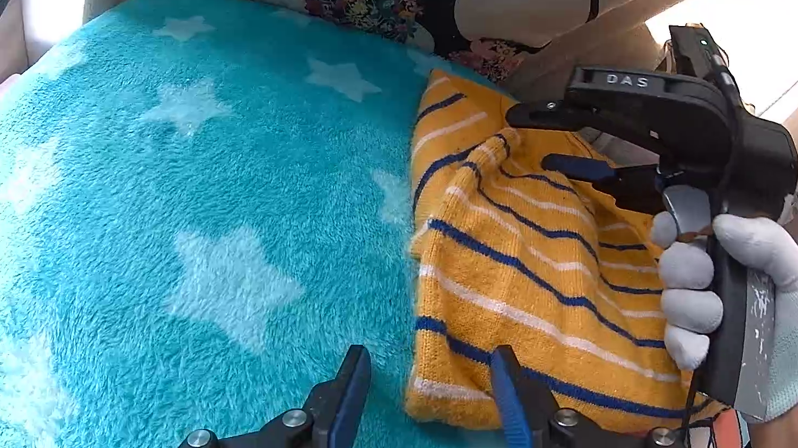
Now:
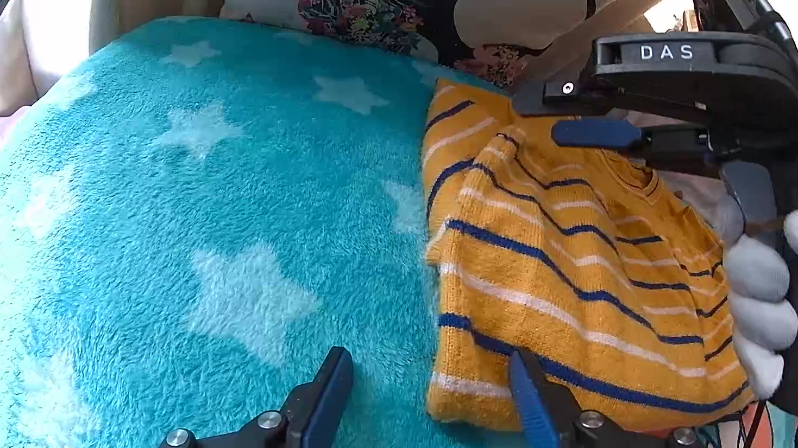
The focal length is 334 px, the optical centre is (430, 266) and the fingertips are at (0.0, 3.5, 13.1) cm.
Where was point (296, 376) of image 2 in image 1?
[277, 364]
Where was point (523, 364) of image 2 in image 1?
[505, 365]
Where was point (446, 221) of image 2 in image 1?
[429, 220]
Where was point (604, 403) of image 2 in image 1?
[580, 406]
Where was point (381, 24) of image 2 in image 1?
[379, 10]
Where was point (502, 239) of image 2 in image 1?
[481, 245]
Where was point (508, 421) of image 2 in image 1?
[482, 422]
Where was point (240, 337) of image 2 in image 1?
[221, 323]
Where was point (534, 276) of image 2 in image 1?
[509, 285]
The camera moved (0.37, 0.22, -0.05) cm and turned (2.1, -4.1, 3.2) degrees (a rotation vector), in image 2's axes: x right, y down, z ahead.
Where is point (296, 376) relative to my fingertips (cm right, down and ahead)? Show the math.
Match in image 1: (277, 364)
Lens distortion: too large to triangulate
Estimated depth ≈ 11.4 cm
Right of the camera ≈ -5.0 cm
Down from the camera ≈ 4.2 cm
Offset = (right, down, depth) - fingertips = (-5.0, 4.2, 11.4) - (0.0, 3.5, 13.1) = (-5.0, 0.7, -1.7) cm
Would closing now pinch that exact spot? no
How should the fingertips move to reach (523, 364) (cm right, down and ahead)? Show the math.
Match in image 1: (505, 365)
Lens distortion: too large to triangulate
Estimated depth ≈ 10.3 cm
Right of the camera ≈ 3.1 cm
Down from the camera ≈ 3.2 cm
Offset = (right, down, depth) - fingertips = (3.1, 3.2, 10.3) - (0.0, 3.5, 13.1) = (3.1, -0.3, -2.8) cm
Would closing now pinch that exact spot? maybe
